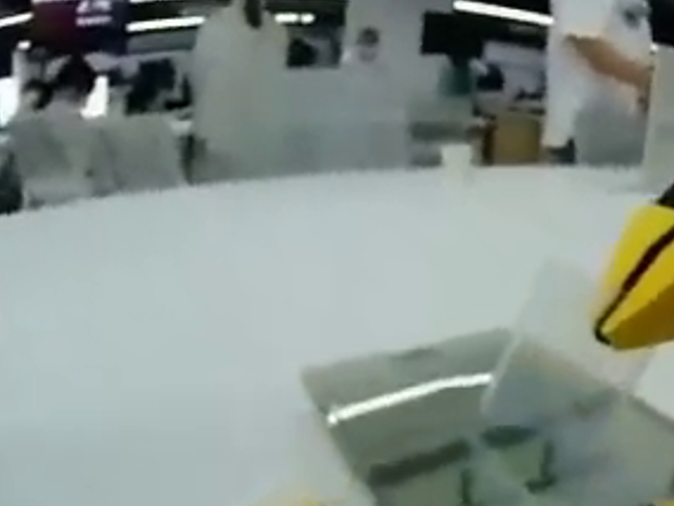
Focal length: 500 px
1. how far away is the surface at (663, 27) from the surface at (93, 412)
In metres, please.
4.915 metres
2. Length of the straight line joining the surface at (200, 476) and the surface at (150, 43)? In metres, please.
About 4.854 metres, straight-line.
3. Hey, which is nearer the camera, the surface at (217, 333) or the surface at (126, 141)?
I'd say the surface at (217, 333).
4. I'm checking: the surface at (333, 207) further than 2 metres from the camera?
no
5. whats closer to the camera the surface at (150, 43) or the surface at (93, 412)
That's the surface at (93, 412).
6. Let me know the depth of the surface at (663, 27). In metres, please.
Depth: 3.542 metres.
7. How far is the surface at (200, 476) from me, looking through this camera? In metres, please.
I'd estimate 0.279 metres.
